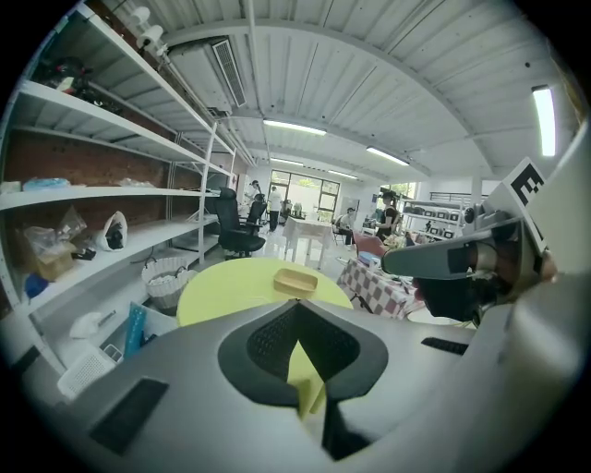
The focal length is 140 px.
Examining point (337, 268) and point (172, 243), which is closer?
point (172, 243)

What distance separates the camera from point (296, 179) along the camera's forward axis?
5083 mm

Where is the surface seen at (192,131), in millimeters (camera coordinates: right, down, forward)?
(-1455, -1412, 1414)

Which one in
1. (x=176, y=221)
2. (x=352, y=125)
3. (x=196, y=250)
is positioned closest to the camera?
(x=176, y=221)

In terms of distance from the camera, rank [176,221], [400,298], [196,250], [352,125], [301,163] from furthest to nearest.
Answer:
[301,163] > [352,125] > [196,250] > [176,221] > [400,298]

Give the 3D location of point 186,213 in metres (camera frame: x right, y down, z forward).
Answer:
(-2.032, -0.353, 2.154)

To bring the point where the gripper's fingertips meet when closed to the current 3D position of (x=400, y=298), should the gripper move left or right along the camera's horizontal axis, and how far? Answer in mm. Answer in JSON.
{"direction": "right", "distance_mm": 581}

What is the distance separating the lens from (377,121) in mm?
2051

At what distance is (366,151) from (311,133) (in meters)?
1.649

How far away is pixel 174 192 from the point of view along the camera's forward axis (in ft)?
3.455

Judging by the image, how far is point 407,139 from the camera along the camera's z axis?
2.236 m

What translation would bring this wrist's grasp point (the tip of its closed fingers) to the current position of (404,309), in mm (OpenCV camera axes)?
(640, 409, 559)

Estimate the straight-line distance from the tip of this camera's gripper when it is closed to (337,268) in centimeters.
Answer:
287.9

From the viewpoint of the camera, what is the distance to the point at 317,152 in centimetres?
434.4

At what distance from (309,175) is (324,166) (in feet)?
2.074

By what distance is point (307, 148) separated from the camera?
412.4 cm

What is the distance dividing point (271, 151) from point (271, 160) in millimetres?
613

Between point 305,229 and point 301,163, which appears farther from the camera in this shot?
point 301,163

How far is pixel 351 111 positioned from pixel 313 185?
3190mm

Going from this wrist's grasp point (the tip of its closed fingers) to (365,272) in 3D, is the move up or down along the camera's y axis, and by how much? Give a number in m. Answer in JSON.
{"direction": "down", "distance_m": 0.250}

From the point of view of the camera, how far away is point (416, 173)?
3.633 m

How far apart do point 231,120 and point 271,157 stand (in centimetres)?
253.5

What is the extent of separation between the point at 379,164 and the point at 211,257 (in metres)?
5.380

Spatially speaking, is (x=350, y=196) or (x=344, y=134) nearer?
(x=344, y=134)

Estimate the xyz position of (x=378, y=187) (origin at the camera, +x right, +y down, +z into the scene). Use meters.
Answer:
(3.260, -1.865, 5.059)

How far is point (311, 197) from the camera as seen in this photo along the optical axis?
520.6 cm

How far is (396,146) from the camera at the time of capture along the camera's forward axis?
266.4cm
